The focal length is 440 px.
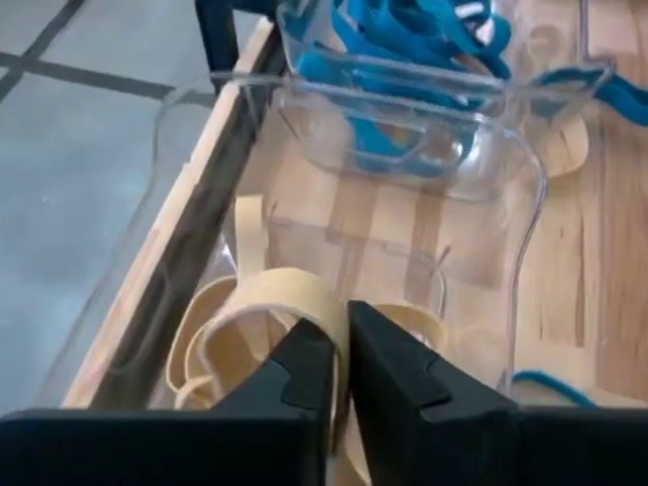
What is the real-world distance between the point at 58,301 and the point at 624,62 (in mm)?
1292

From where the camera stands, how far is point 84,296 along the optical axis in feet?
3.83

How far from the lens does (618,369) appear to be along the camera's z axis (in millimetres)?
246

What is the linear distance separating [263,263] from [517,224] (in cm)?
16.8

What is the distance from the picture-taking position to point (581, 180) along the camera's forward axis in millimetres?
308

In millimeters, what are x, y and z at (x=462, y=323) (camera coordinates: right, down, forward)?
(80, 47, 258)

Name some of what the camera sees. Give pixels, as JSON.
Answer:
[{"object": "tan rubber band", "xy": [273, 286]}]

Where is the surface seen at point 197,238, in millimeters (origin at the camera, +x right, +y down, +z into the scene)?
(-78, -3, 267)

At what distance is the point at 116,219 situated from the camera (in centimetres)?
128.3

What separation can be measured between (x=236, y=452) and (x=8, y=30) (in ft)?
7.48

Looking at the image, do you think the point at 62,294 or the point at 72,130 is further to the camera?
the point at 72,130

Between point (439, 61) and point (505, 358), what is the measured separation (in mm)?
198

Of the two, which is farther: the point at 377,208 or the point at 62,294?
the point at 62,294

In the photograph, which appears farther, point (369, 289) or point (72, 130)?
point (72, 130)

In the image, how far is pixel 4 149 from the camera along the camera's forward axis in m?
1.41

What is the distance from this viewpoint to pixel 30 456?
3.4 centimetres

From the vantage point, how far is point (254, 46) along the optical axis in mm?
352

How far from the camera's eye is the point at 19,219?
50.39 inches
